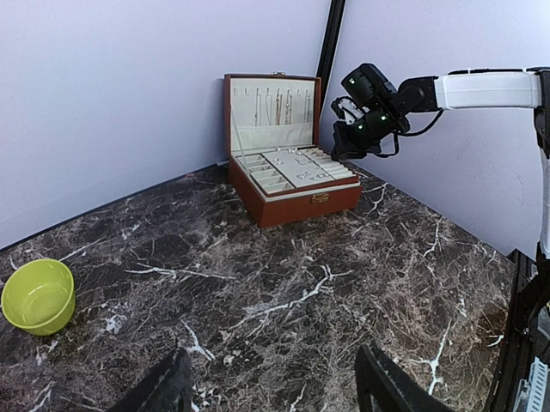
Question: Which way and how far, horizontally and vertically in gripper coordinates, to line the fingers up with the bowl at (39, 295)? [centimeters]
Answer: 33.0 cm to the left / 15.8 cm down.

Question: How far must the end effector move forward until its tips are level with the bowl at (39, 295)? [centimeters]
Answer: 17.6 cm.

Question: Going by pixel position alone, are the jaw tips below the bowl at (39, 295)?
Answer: Yes.

